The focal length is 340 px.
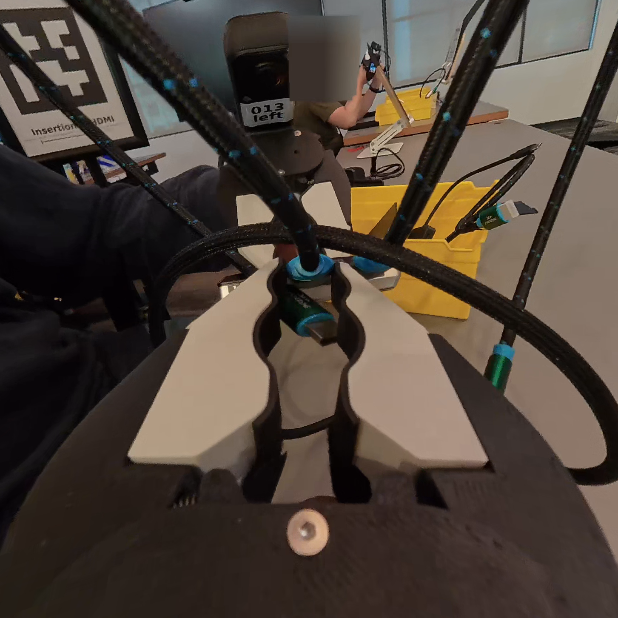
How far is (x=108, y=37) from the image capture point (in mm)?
58

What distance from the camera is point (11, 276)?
387 millimetres

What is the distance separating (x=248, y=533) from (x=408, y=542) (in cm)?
2.3

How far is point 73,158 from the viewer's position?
2.234 ft

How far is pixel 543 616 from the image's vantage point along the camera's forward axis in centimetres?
4.4

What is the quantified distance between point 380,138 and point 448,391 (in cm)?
159.2

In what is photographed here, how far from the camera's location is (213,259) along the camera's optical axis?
1.169ft

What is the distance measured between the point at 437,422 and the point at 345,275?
62mm

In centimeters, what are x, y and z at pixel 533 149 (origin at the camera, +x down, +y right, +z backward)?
(-16.9, 23.6, -35.6)

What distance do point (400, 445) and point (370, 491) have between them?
0.682 feet

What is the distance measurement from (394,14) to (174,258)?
525.9 centimetres

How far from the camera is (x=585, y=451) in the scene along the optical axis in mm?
249

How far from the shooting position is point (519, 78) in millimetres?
4024

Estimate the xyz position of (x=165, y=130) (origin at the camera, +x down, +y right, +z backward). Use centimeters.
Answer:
(-238.9, -192.1, -446.9)

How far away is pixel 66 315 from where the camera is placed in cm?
115.1

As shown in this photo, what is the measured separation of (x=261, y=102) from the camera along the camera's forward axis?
0.233 m

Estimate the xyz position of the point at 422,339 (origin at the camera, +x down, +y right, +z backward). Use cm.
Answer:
(0.8, 3.0, -9.3)
